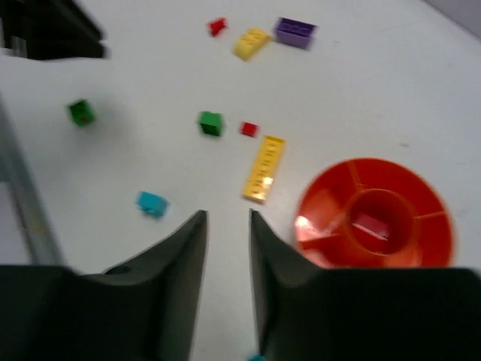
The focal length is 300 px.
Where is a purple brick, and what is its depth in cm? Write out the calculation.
Position in the image: (293, 33)
Edge pixels: (275, 28), (312, 38)
Size in the image = sqrt((312 - 275)**2 + (38 - 28)**2) = 38 px
Actual size ~ 6.5 cm
Depth = focal length * actual size / size in the image = 300 * 6.5 / 38 = 51.3 cm
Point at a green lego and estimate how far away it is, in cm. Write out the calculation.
Position in the image: (211, 124)
Edge pixels: (199, 121), (222, 126)
Size in the image = sqrt((222 - 199)**2 + (126 - 121)**2) = 24 px
Actual size ~ 3.5 cm
Depth = focal length * actual size / size in the image = 300 * 3.5 / 24 = 43.8 cm
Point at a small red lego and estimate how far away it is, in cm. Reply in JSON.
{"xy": [218, 24], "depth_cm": 51.0}
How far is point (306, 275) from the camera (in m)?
0.072
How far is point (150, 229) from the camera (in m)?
0.407
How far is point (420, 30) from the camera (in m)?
0.475
